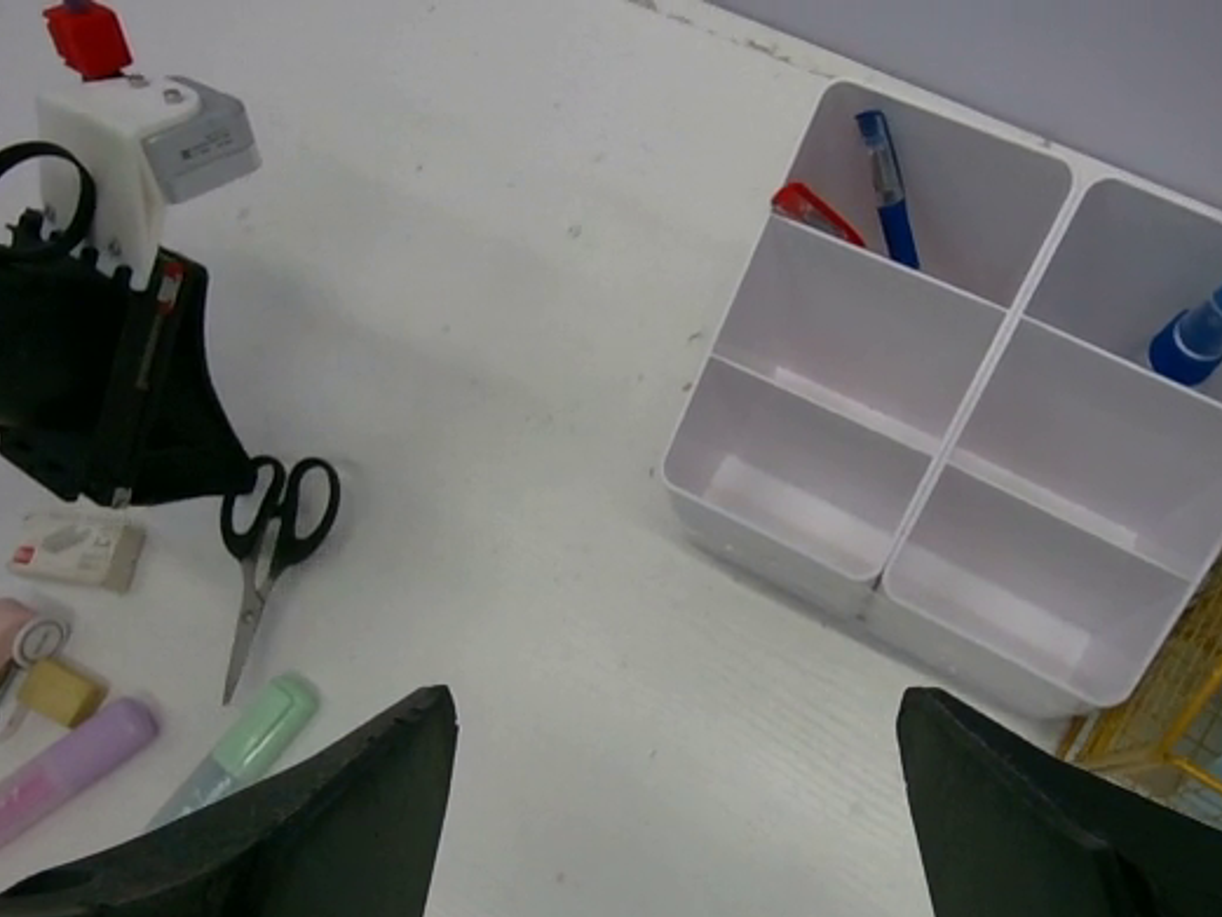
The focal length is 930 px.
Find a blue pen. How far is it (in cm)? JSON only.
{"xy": [871, 123], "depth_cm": 32.6}
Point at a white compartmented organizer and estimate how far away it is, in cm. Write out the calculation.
Location: (944, 451)
Edge pixels: (899, 647), (1110, 166)
Apparent size = sqrt((1110 - 899)^2 + (647 - 166)^2) = 525 px
Physical size ≈ 19.1 cm
Distance from the camera = focal length * physical size / apparent size = 930 * 19.1 / 525 = 33.8 cm
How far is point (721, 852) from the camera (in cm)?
38.4
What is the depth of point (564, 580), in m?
0.422
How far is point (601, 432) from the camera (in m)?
0.441
